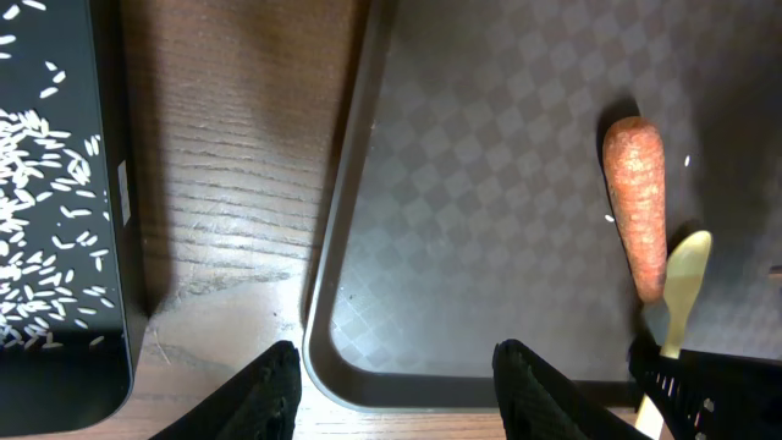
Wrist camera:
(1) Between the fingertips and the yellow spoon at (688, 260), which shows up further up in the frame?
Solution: The yellow spoon at (688, 260) is further up in the frame.
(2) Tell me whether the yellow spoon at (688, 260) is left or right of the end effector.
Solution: Right.
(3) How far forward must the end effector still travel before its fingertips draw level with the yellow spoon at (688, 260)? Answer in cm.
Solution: About 13.9cm, forward only.
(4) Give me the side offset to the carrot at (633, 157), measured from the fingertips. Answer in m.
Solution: Probably 0.115m right.
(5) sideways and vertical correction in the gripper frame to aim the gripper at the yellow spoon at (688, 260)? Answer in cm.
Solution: Move 18.5cm right and 5.8cm down.
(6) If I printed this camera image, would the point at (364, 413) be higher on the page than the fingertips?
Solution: No.
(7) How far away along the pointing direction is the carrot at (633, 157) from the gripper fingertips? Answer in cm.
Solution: Still 11.2cm.
